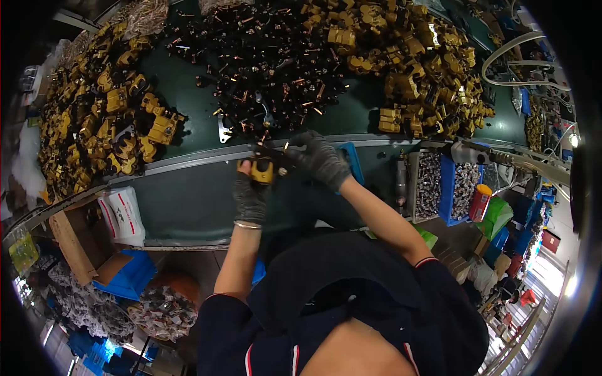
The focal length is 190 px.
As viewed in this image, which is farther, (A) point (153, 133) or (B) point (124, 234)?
(B) point (124, 234)

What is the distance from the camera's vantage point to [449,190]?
0.444m

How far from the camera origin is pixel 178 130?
0.475 metres

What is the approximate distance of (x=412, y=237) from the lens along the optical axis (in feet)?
1.000

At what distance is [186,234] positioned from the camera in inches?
22.34

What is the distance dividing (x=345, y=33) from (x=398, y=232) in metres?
0.486

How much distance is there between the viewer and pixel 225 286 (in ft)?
1.146

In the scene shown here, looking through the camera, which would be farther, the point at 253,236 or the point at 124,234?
the point at 124,234

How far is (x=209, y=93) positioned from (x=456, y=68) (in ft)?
2.373

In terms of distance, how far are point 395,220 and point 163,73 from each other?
72.6 centimetres

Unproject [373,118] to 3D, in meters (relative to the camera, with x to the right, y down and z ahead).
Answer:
(0.249, -0.221, 0.526)

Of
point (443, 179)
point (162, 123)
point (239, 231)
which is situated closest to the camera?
point (239, 231)

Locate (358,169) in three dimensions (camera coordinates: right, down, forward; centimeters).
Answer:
(18.6, -6.1, 52.2)

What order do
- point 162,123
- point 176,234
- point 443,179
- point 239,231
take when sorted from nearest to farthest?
point 239,231 → point 162,123 → point 443,179 → point 176,234

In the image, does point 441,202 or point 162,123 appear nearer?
point 162,123

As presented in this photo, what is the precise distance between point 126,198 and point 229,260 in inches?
19.60

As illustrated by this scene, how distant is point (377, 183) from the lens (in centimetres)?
56.4

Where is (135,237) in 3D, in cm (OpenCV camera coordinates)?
(-58.9, 17.4, 52.6)

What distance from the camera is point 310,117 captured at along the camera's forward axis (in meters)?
0.501

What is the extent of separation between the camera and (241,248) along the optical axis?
359 millimetres

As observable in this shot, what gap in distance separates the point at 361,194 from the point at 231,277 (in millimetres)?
309

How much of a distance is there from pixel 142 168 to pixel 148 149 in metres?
0.092

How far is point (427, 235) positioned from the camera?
75.3cm
